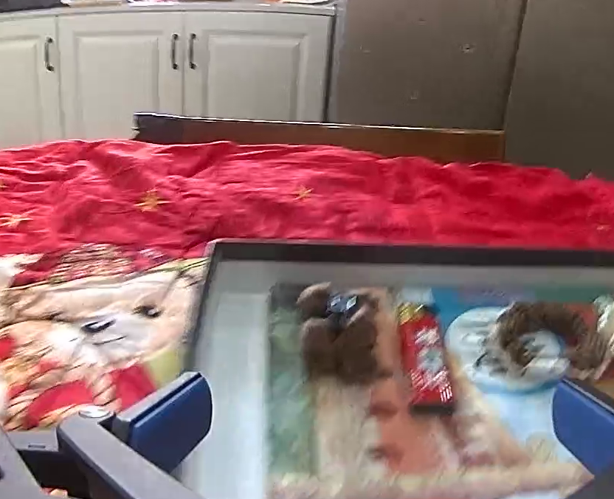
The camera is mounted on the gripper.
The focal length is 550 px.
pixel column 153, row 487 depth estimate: 0.075m
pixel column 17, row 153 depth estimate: 0.531m
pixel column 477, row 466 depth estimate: 0.242m
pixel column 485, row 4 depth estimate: 1.208m
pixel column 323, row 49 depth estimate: 1.622m
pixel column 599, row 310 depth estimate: 0.346m
